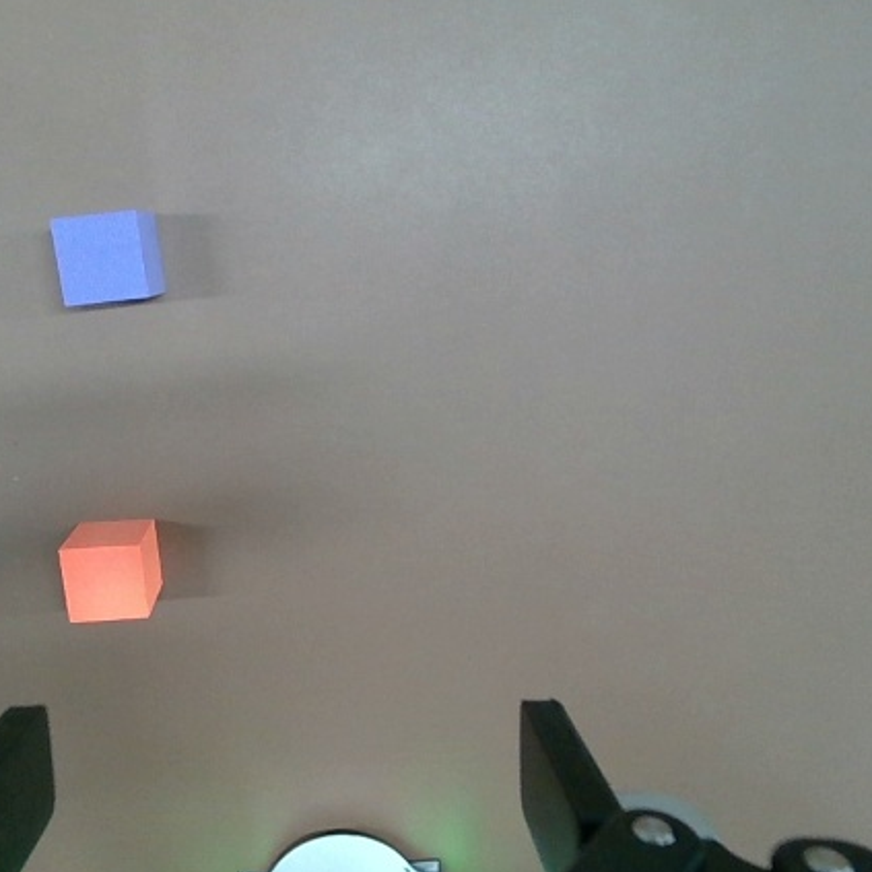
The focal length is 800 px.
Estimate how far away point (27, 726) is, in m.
0.14
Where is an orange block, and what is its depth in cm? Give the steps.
Position in the image: (108, 557)
Edges: (108, 523), (114, 619)
Size in pixels = √((114 − 108)² + (619 − 523)²) = 96 px
Actual size ≈ 7.6 cm
Distance = focal length × actual size / size in pixels = 800 × 7.6 / 96 = 63.3 cm
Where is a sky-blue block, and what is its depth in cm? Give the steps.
Position in the image: (108, 252)
Edges: (103, 214), (112, 301)
Size in pixels = √((112 − 103)² + (301 − 214)²) = 87 px
Actual size ≈ 5.8 cm
Distance = focal length × actual size / size in pixels = 800 × 5.8 / 87 = 53.3 cm
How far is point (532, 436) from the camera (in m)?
0.64
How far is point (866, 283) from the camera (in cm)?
61.5
